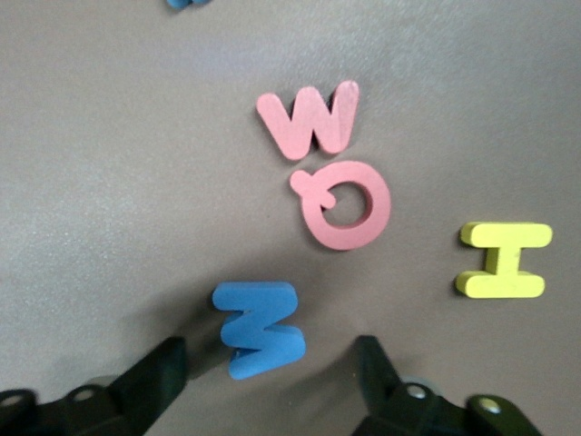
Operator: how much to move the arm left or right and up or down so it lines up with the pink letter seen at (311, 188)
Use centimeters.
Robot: right 1.7, up 7.7
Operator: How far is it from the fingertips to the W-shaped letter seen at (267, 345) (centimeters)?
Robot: 3.2
